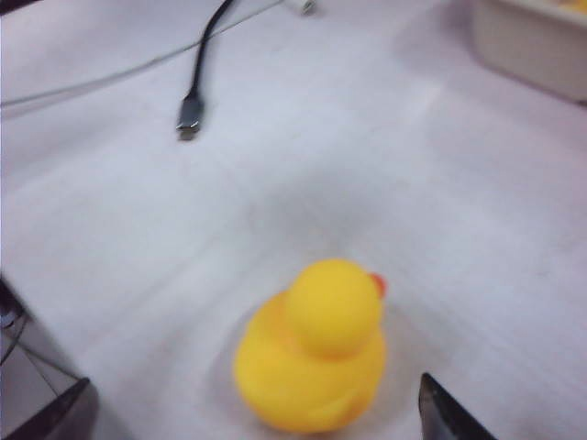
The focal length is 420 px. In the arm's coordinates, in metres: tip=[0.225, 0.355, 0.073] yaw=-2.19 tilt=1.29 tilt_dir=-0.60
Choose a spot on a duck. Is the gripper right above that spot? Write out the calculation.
Duck: at (308, 366)
Going straight down, the gripper lands at: (274, 417)
Offset right in the image ~ 0.010 m
Offset up in the image ~ 0.012 m
Image right, in the arm's axes = (cos(yaw), sin(yaw)) = (cos(-2.19), sin(-2.19)) = (-0.580, -0.814)
Image up, in the arm's axes = (-sin(yaw), cos(yaw)) = (0.814, -0.580)
Move = offset right * image right + offset up * image up = 0.010 * (-0.580, -0.814) + 0.012 * (0.814, -0.580) = (0.004, -0.015) m
Goal = tip + move = (0.225, 0.355) + (0.004, -0.015) = (0.229, 0.340) m
Length of the move = sqrt(0.004**2 + (-0.015)**2) = 0.016 m
Lined up (within 0.02 m)? 0.016 < 0.02, so yes
